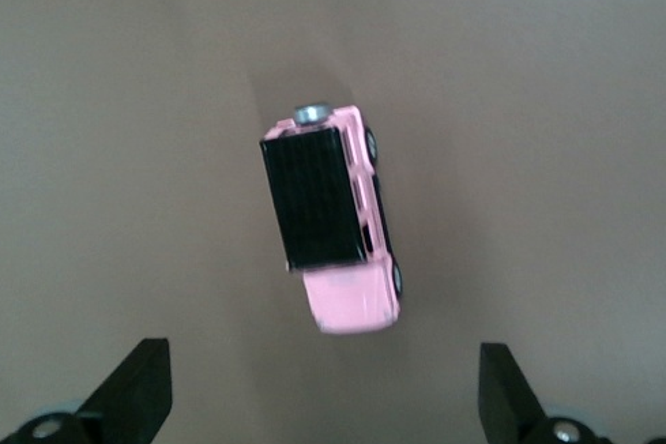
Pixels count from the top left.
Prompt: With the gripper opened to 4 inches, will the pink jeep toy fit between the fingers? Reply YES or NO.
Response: YES

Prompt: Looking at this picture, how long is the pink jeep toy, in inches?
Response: 5.0 inches

